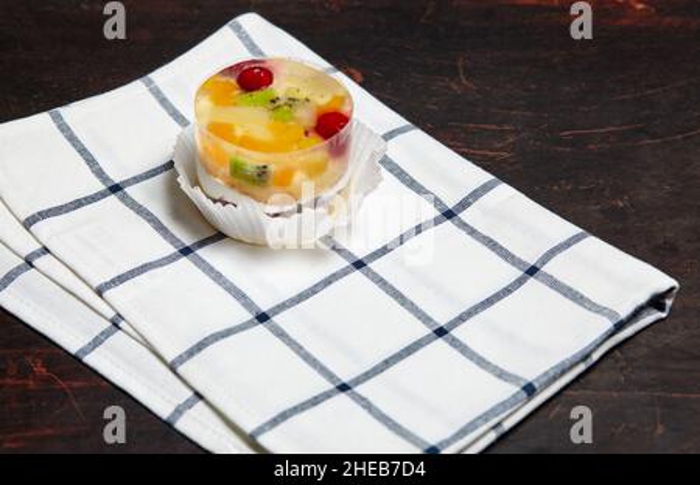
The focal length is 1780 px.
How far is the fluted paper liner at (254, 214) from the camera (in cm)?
80.5
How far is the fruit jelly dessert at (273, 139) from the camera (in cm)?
80.1
